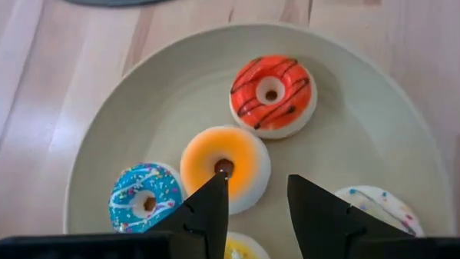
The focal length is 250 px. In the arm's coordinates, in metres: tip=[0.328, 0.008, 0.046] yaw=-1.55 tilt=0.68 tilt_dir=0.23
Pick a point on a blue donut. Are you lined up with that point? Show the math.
Blue donut: at (146, 197)
Where the gripper would land if lowered straight down: (268, 196)
Gap right in the picture ≈ -0.081 m
Gap up in the picture ≈ 0.000 m
Picture right, in the arm's axes = (cos(yaw), sin(yaw)) = (cos(-1.55), sin(-1.55)) = (0.021, -1.000)
Picture up, in the arm's axes = (-sin(yaw), cos(yaw)) = (1.000, 0.021)
Move = gap right · picture right + gap up · picture up = -0.081 · (0.021, -1.000) + 0.000 · (1.000, 0.021) = (-0.002, 0.081) m
Goal = tip + move = (0.328, 0.008) + (-0.002, 0.081) = (0.326, 0.089) m
Length of the move = √((-0.002)² + 0.081²) = 0.081 m
Lined up (within 0.02 m)? 0.081 ≥ 0.02, so no
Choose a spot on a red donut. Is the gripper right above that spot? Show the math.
Red donut: at (272, 94)
Where the gripper would land if lowered straight down: (268, 196)
Gap right in the picture ≈ 0.005 m
Gap up in the picture ≈ 0.067 m
Picture right, in the arm's axes = (cos(yaw), sin(yaw)) = (cos(-1.55), sin(-1.55)) = (0.021, -1.000)
Picture up, in the arm's axes = (-sin(yaw), cos(yaw)) = (1.000, 0.021)
Move = gap right · picture right + gap up · picture up = 0.005 · (0.021, -1.000) + 0.067 · (1.000, 0.021) = (0.067, -0.004) m
Goal = tip + move = (0.328, 0.008) + (0.067, -0.004) = (0.395, 0.004) m
Length of the move = √(0.067² + (-0.004)²) = 0.067 m
Lined up (within 0.02 m)? 0.067 ≥ 0.02, so no
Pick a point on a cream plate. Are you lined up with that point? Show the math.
Cream plate: at (390, 131)
Where the gripper would land if lowered straight down: (268, 196)
Gap right in the picture ≈ 0.075 m
Gap up in the picture ≈ 0.035 m
Picture right, in the arm's axes = (cos(yaw), sin(yaw)) = (cos(-1.55), sin(-1.55)) = (0.021, -1.000)
Picture up, in the arm's axes = (-sin(yaw), cos(yaw)) = (1.000, 0.021)
Move = gap right · picture right + gap up · picture up = 0.075 · (0.021, -1.000) + 0.035 · (1.000, 0.021) = (0.037, -0.074) m
Goal = tip + move = (0.328, 0.008) + (0.037, -0.074) = (0.365, -0.066) m
Length of the move = √(0.037² + (-0.074)²) = 0.083 m
Lined up (within 0.02 m)? 0.083 ≥ 0.02, so no
